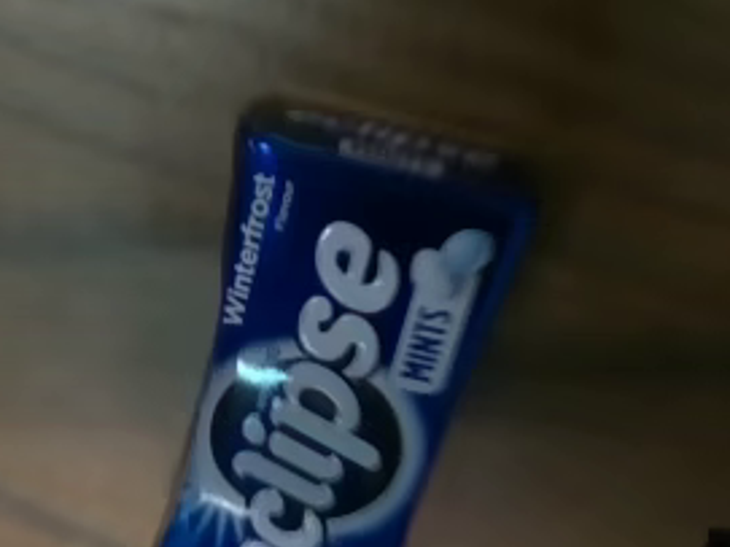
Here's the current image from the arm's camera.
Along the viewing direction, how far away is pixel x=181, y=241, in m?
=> Roughly 0.139 meters.
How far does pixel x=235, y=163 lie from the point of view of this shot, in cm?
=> Pixel x=235, y=163 sits about 13.3 centimeters away.
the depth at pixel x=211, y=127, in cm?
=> That's 13.2 centimeters.
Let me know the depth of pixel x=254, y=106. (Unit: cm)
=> 13.1 centimeters.
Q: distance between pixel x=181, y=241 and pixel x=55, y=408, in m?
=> About 0.041 meters.
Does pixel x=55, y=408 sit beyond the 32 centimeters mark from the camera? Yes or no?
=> No
